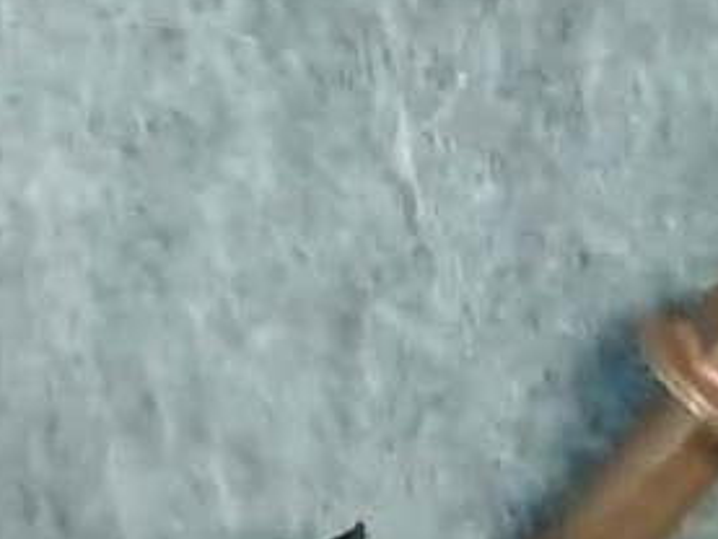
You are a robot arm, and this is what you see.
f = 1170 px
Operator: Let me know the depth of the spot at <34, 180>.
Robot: 0.125 m
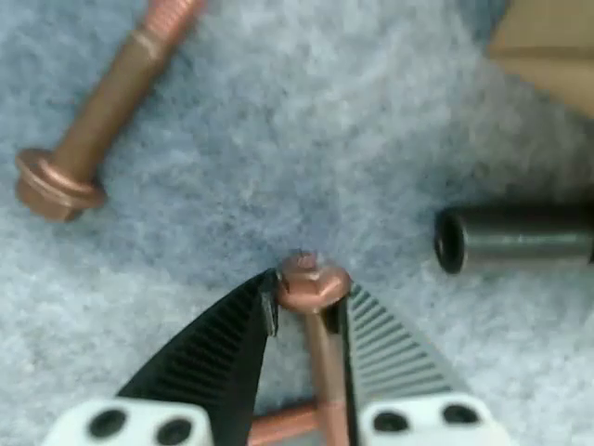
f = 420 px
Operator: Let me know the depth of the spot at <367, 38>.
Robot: 0.101 m
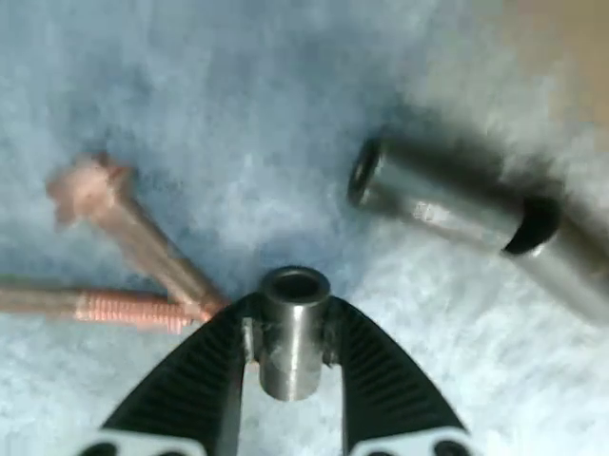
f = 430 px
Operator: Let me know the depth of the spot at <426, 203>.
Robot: 0.090 m
